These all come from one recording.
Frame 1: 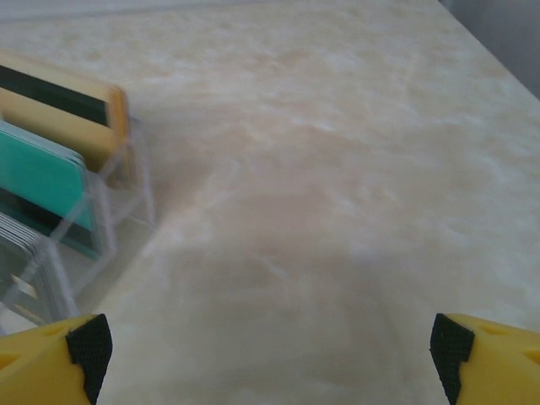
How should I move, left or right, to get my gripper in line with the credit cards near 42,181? left
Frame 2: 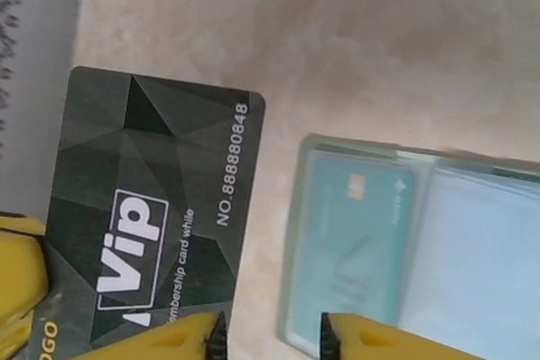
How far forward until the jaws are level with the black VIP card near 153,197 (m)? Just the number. 0.033
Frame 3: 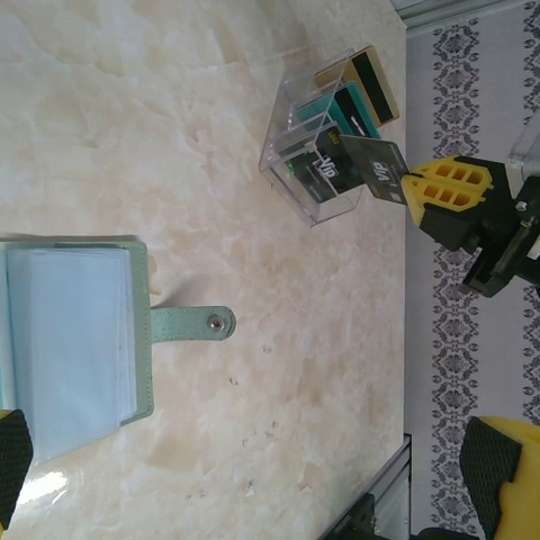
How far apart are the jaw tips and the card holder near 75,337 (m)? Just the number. 0.152
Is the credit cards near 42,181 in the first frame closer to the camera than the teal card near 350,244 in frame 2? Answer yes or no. yes
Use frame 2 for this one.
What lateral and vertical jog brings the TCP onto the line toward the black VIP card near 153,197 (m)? left by 0.028, then up by 0.009
